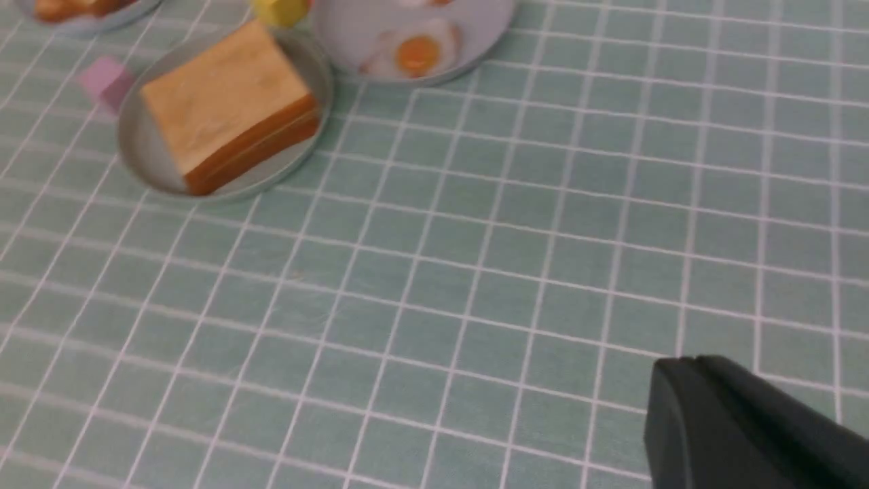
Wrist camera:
Prompt: What depth would a depth sensor at the camera report for the fried egg at (415, 49)?
Response: 0.552 meters.

Prompt: How long is the fried egg at (415, 49) physically?
Response: 0.091 meters.

